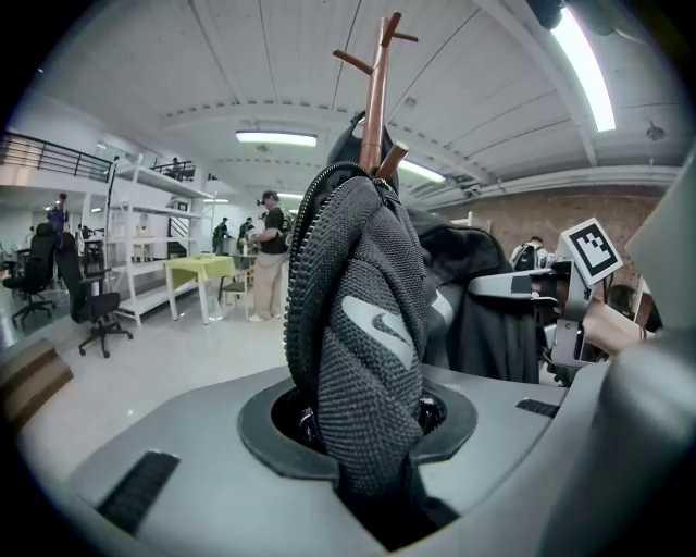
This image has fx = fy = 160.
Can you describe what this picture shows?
A fisheye view from a gripper shows a dark textured fabric item with a zipper and a grey swoosh logo up close, in front of a brown wooden stand with pegs, with people, shelves and office chairs in a large room behind.
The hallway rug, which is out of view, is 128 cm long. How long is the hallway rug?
The hallway rug is 128 cm long.
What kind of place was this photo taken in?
It was taken in a large indoor workspace with a white ceiling and long bright lights.
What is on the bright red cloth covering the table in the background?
The cloth is yellow-green, not red.
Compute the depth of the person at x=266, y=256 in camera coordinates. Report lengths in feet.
around 5.9 feet
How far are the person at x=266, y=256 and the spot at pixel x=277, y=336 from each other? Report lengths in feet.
around 3.1 feet
